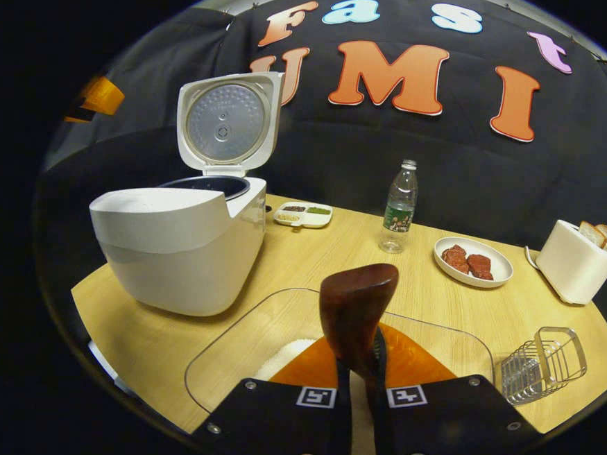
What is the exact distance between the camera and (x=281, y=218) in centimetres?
59.4

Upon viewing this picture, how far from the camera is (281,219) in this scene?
0.59 meters

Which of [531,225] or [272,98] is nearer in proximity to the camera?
[272,98]

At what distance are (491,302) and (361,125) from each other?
0.63 metres

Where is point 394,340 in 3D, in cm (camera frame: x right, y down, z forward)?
(4.8, 7.5, 10.5)

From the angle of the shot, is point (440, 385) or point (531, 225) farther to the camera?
point (531, 225)

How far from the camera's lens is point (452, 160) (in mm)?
500

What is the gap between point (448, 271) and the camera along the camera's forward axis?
0.34 meters

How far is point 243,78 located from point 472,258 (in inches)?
24.59

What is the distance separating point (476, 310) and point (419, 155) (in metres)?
0.50

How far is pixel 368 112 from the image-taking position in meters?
0.57

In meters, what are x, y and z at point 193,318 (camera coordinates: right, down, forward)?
(-0.169, 0.143, 0.272)

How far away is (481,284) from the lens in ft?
0.96

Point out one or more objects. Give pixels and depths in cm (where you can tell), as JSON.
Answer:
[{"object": "sectioned dish", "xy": [303, 215], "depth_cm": 61.2}, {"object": "clear container", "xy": [240, 338]}, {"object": "water bottle", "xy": [399, 204]}, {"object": "wooden spoon", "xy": [356, 310], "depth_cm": 7.3}, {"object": "plate", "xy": [473, 261], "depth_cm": 36.3}, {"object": "desk", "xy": [329, 254], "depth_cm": 44.2}]

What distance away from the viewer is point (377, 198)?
671mm

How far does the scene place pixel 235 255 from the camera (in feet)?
0.94

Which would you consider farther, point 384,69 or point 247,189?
point 384,69

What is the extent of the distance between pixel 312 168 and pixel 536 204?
0.77 meters
